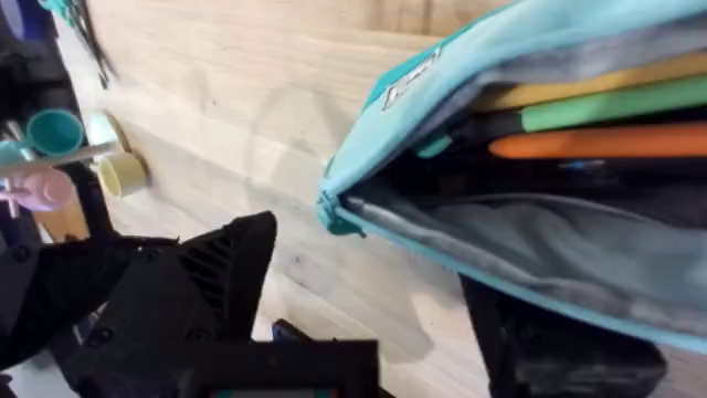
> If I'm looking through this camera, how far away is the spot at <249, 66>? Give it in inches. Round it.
13 in.
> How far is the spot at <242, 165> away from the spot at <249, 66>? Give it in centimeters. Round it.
9 cm.
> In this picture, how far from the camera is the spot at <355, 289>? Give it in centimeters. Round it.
33 cm.
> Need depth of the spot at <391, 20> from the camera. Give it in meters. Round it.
0.23 m.
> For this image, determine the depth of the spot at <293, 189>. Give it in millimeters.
336 mm.
